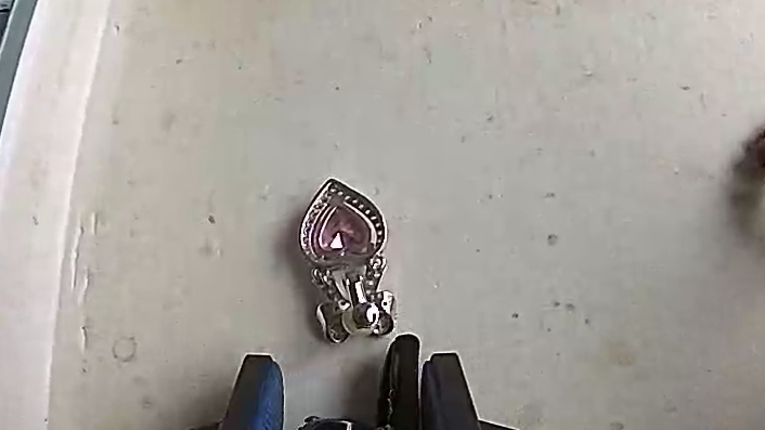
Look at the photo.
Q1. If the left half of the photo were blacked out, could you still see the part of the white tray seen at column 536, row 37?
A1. yes

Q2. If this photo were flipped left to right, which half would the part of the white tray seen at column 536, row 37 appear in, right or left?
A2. left

